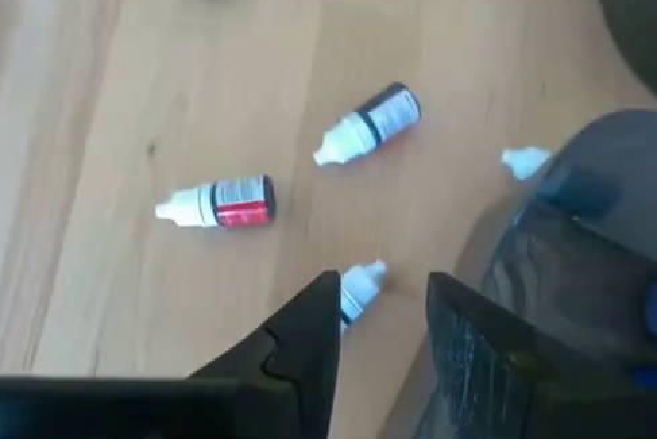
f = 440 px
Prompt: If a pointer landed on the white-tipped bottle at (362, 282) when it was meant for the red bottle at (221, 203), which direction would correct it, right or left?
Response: left

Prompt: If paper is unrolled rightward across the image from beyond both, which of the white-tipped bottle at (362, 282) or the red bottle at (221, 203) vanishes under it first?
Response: the red bottle

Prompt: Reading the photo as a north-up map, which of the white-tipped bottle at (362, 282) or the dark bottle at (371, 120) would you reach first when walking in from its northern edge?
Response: the dark bottle

